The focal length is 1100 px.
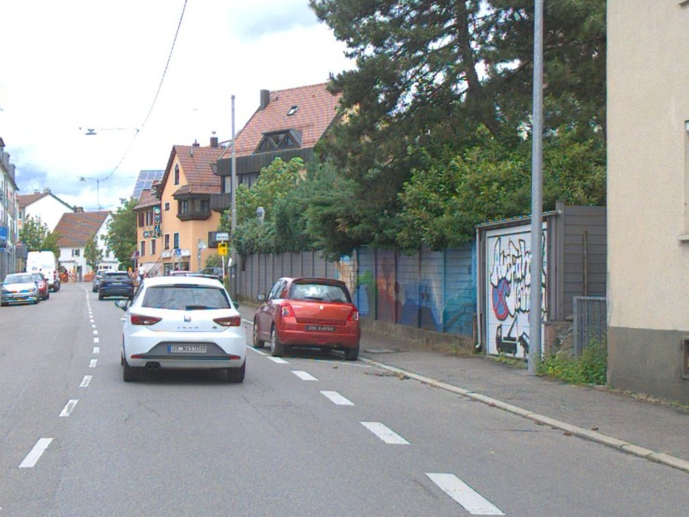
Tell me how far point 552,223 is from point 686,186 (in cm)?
439

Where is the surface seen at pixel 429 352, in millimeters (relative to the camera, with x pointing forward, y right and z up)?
(22073, 1667, -1778)

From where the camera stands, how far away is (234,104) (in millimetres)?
52340

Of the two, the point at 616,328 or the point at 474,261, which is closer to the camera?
the point at 616,328

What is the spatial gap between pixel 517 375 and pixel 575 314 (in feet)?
4.96

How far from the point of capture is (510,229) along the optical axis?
2024cm

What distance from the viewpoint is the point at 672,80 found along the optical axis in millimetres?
14567

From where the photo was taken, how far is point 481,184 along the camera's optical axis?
2153 centimetres

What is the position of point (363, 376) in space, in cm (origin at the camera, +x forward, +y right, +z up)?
(1761, 30, -179)

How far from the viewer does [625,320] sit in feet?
51.6

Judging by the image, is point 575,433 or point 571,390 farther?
point 571,390

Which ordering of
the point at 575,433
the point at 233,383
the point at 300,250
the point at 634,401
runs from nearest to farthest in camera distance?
the point at 575,433
the point at 634,401
the point at 233,383
the point at 300,250

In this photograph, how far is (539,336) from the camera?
18.0m

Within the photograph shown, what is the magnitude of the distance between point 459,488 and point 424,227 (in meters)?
14.2

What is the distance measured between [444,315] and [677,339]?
30.7 ft

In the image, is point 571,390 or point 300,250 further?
point 300,250

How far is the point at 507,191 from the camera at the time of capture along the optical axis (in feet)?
69.7

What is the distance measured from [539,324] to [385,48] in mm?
8584

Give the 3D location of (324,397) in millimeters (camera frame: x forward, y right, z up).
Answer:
(14151, -262, -1703)

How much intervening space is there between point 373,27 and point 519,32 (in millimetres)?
3121

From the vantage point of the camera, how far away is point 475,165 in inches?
884

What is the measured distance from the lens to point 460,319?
2263cm

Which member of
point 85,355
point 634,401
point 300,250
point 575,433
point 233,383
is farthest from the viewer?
point 300,250
